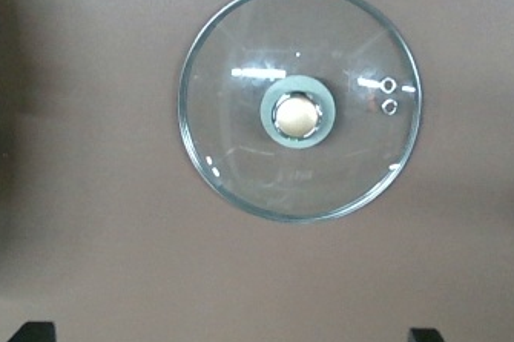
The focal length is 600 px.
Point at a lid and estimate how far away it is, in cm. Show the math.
Position in the image: (301, 105)
Opposite edges: (178, 103), (419, 103)
Size in the image = 419 - 178 = 241 px
Real size: about 23.8 cm
Depth = focal length * real size / size in the image = 600 * 23.8 / 241 = 59.3 cm
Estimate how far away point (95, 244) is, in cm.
63.6
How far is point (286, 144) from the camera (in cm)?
57.2
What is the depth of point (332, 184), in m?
0.602
